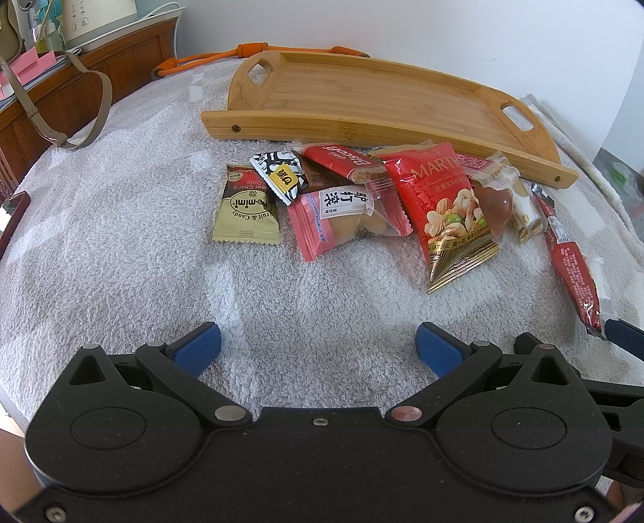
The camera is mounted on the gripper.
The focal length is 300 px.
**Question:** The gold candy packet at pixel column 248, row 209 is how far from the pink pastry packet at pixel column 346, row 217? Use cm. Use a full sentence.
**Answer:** The distance of the pink pastry packet at pixel column 346, row 217 from the gold candy packet at pixel column 248, row 209 is about 6.4 cm.

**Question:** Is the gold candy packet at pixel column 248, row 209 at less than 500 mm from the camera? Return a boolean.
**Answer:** true

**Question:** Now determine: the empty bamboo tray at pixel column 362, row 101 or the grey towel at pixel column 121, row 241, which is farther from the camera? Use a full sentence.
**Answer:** Of the empty bamboo tray at pixel column 362, row 101 and the grey towel at pixel column 121, row 241, the camera is farther from the empty bamboo tray.

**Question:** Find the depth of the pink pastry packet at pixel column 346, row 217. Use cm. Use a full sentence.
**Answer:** Seen from the camera, the pink pastry packet at pixel column 346, row 217 lies at a depth of 16.8 cm.

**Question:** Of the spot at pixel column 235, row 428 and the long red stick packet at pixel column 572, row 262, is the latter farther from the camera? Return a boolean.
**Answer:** true

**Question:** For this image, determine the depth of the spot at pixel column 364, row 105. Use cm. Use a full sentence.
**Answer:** The depth of the spot at pixel column 364, row 105 is 29.0 cm.

